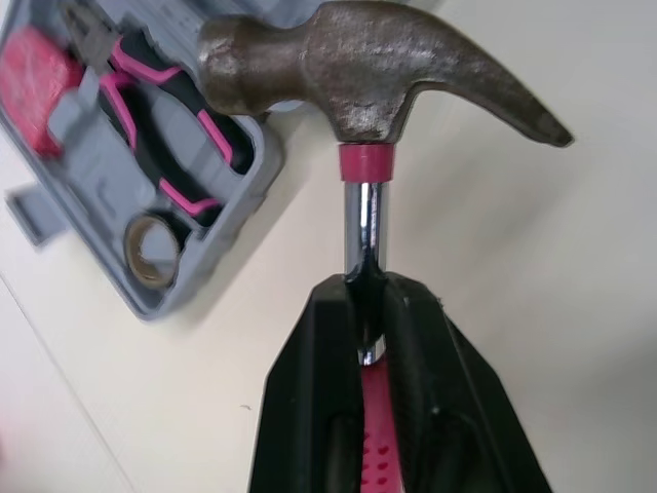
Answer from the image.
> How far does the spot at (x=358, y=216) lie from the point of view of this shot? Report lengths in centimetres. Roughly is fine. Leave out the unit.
9
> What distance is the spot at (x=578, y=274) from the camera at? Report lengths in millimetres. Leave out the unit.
134
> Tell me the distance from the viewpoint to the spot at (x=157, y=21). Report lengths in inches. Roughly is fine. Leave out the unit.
7
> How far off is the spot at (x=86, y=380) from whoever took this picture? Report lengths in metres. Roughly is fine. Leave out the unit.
0.28
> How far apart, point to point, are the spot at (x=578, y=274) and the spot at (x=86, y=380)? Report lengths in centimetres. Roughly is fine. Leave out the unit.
31
